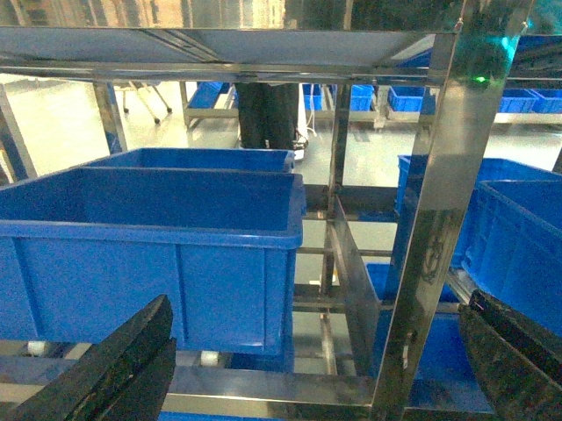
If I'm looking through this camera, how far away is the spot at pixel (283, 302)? about 42.1 cm
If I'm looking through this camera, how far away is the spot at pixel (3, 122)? about 96.6 cm
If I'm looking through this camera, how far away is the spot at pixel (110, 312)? about 45.1 cm
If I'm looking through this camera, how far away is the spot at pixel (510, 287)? about 51.0 cm
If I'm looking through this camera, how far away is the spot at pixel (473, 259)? about 60.9 cm
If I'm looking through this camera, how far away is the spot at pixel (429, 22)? about 20.3 cm
